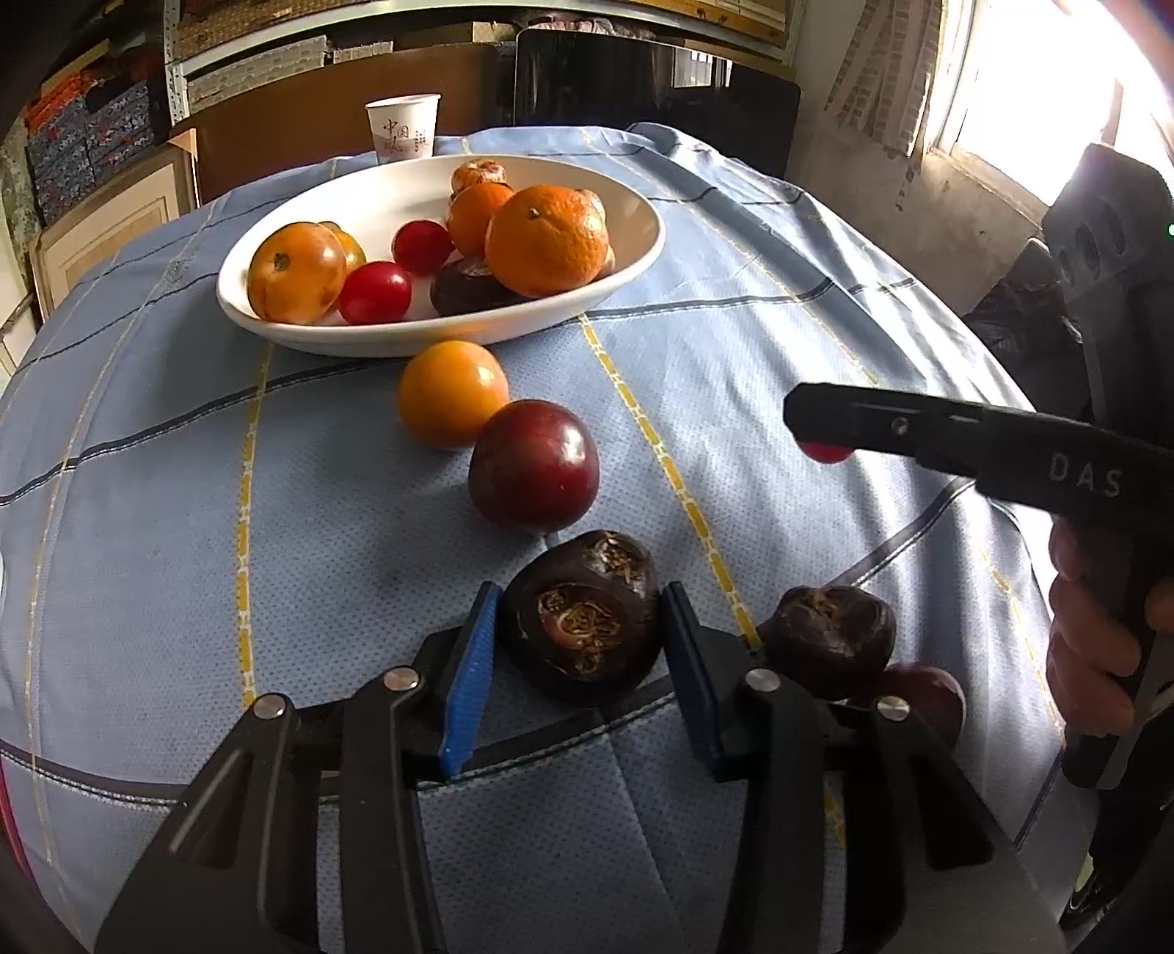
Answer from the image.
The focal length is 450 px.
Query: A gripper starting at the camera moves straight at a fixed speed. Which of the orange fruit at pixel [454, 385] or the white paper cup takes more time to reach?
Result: The white paper cup.
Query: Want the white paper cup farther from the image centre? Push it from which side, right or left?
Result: Right.
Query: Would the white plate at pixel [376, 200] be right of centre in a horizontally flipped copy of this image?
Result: Yes.
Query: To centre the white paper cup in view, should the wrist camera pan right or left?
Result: Left.
